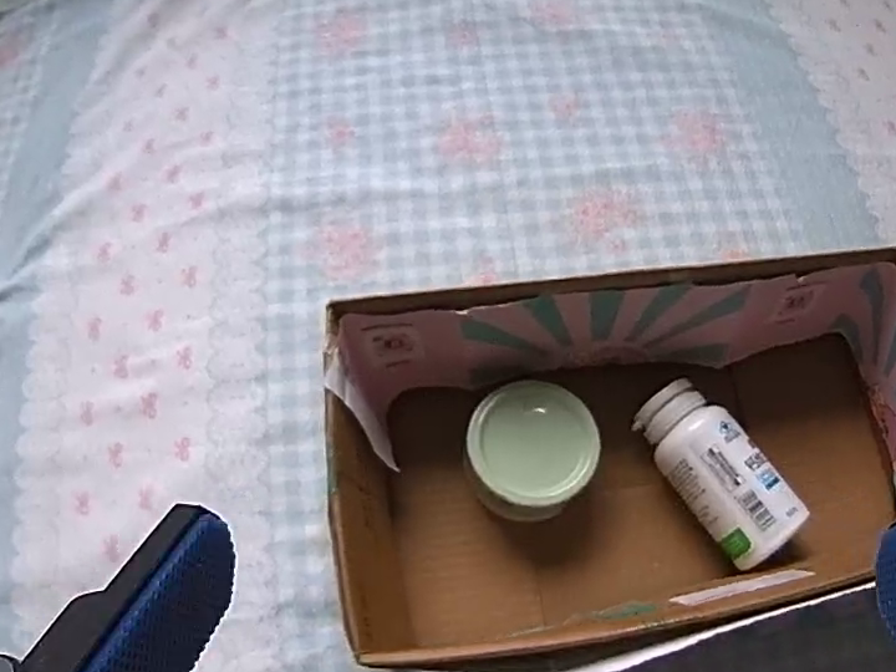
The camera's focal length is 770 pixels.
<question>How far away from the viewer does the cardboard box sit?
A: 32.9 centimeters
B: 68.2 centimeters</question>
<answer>A</answer>
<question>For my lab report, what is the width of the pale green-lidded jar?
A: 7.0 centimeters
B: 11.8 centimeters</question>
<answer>A</answer>
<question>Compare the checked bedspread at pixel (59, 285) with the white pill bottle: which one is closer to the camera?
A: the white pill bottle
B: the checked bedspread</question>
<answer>A</answer>
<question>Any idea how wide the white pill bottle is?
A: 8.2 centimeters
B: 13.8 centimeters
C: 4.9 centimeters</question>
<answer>C</answer>
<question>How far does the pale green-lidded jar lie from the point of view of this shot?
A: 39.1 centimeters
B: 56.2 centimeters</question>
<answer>A</answer>
